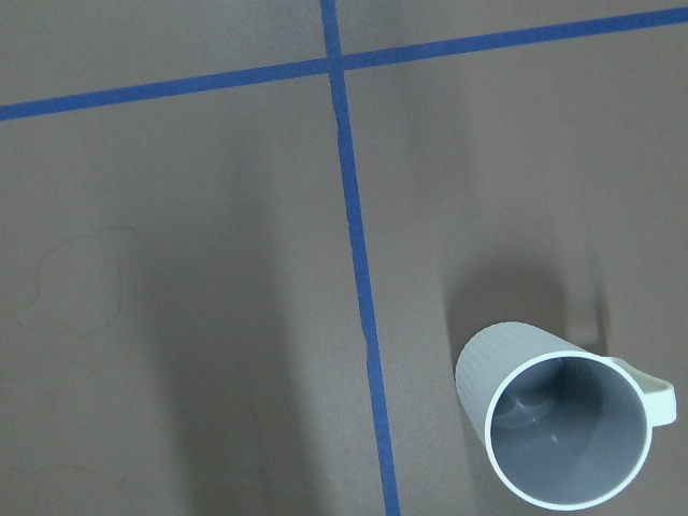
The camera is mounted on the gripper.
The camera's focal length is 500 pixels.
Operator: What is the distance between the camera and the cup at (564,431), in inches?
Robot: Its depth is about 12.6 in.
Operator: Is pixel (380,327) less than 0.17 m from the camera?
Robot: No.
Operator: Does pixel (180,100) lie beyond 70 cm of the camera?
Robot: No.
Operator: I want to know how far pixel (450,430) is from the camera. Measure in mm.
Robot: I'd say 354 mm.
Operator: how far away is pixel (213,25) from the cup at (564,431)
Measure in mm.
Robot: The distance is about 358 mm.
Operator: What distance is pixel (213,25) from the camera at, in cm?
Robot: It's 34.1 cm away.
